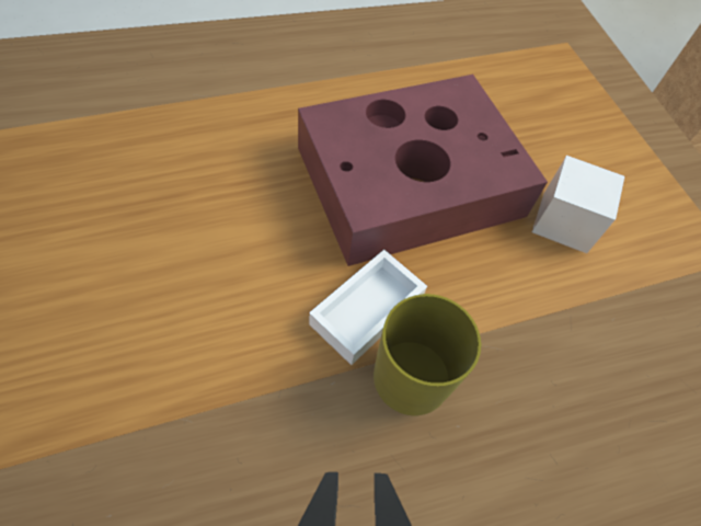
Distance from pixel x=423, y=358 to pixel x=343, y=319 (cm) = 6
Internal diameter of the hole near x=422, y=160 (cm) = 4
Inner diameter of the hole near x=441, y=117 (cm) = 3
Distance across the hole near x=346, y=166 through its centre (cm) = 1
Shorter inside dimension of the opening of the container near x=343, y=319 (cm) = 3
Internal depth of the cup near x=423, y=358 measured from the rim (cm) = 6
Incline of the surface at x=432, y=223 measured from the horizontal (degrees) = 90
